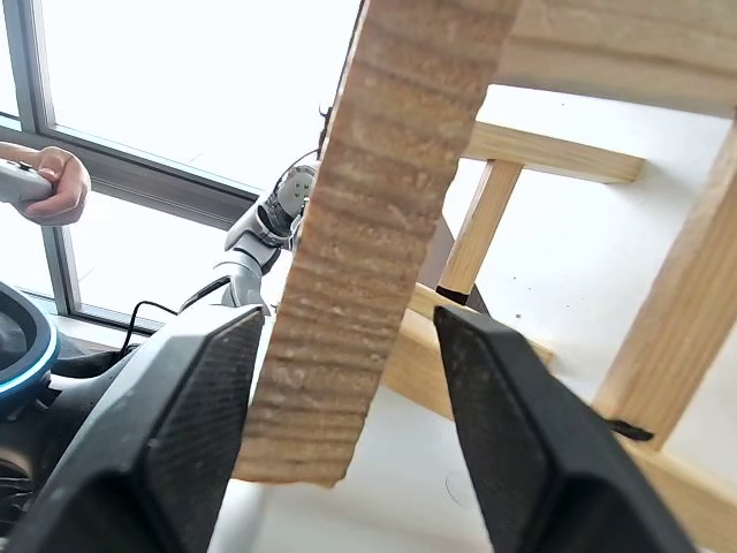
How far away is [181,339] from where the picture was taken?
0.067 m

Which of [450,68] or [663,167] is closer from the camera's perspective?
[450,68]

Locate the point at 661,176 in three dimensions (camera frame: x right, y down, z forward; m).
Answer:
(0.212, -0.085, 0.248)

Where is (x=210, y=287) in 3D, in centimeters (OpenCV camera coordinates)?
(-17.6, -0.9, 40.2)

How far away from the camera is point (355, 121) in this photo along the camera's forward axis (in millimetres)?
76

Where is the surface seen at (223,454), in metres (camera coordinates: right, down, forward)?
(-0.029, 0.033, 0.073)

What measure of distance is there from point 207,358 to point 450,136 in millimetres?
70

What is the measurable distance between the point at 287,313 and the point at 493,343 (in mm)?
47

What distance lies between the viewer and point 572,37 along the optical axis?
3.47 inches

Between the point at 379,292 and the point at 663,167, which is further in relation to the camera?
the point at 663,167

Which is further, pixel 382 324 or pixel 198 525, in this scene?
pixel 382 324

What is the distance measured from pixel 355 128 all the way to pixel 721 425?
221 mm

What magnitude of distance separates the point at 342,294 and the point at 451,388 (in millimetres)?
36

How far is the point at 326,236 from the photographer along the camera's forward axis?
81 mm

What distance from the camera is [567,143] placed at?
27.2 centimetres

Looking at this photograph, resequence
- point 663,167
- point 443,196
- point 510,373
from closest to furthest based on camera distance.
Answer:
point 510,373
point 443,196
point 663,167

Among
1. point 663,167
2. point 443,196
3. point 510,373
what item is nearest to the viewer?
point 510,373

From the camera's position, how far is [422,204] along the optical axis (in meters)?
0.083

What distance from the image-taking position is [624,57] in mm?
91

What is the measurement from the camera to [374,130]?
3.04 inches

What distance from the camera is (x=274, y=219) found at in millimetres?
457

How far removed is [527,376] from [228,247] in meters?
0.452

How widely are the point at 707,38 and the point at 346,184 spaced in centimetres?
9.9
